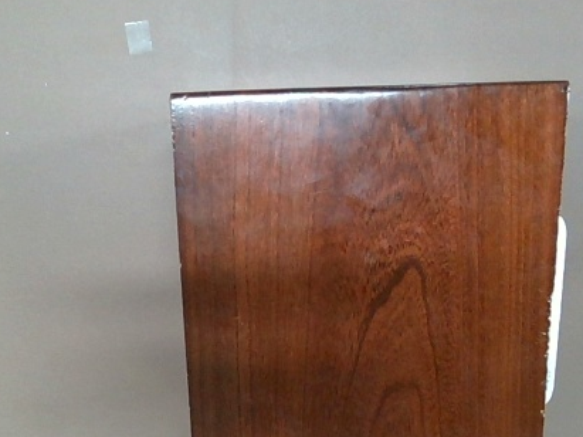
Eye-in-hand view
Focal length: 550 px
point-to-point distance pixel x=111, y=380–pixel x=410, y=325 (centimetres) = 36.3
closer: pixel x=552, y=31 or pixel x=410, y=325 = pixel x=410, y=325
pixel x=389, y=214 ↔ pixel x=446, y=302 distance (centimetres) = 7.4
pixel x=436, y=254 depth estimate (centimetres) = 37.9
